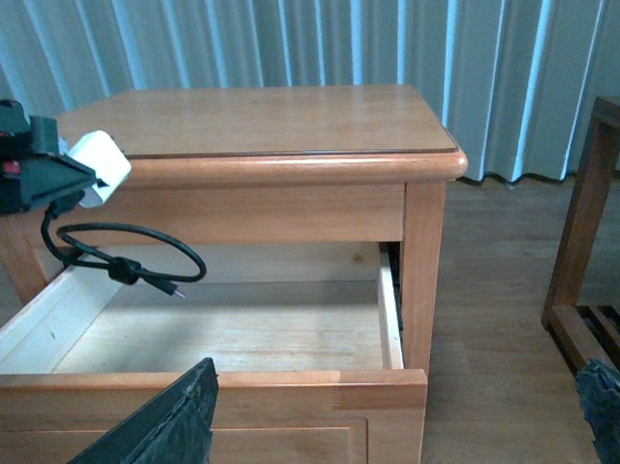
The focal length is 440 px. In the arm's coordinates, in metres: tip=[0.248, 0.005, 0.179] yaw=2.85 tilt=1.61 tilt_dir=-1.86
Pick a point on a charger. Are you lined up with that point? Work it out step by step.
Charger: at (97, 160)
Going straight down, the gripper lands: below the picture
Gap right in the picture ≈ -0.190 m
Gap up in the picture ≈ 0.229 m
Picture right, in the arm's axes = (cos(yaw), sin(yaw)) = (cos(2.85), sin(2.85)) = (-0.958, 0.287)
Picture up, in the arm's axes = (-sin(yaw), cos(yaw)) = (-0.287, -0.958)
Move = gap right * picture right + gap up * picture up = -0.190 * (-0.958, 0.287) + 0.229 * (-0.287, -0.958) = (0.116, -0.274) m
Goal = tip + move = (0.248, 0.005) + (0.116, -0.274) = (0.364, -0.269) m
Distance to move = sqrt(0.116^2 + (-0.274)^2) = 0.298 m
Lined up (within 0.02 m)? 0.298 >= 0.02, so no
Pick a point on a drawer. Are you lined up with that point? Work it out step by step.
Drawer: at (220, 442)
Going straight down, the gripper lands: below the picture
Gap right in the picture ≈ -0.108 m
Gap up in the picture ≈ 0.136 m
Picture right, in the arm's axes = (cos(yaw), sin(yaw)) = (cos(2.85), sin(2.85)) = (-0.958, 0.287)
Picture up, in the arm's axes = (-sin(yaw), cos(yaw)) = (-0.287, -0.958)
Move = gap right * picture right + gap up * picture up = -0.108 * (-0.958, 0.287) + 0.136 * (-0.287, -0.958) = (0.064, -0.161) m
Goal = tip + move = (0.248, 0.005) + (0.064, -0.161) = (0.312, -0.156) m
Distance to move = sqrt(0.064^2 + (-0.161)^2) = 0.173 m
Lined up (within 0.02 m)? 0.173 >= 0.02, so no
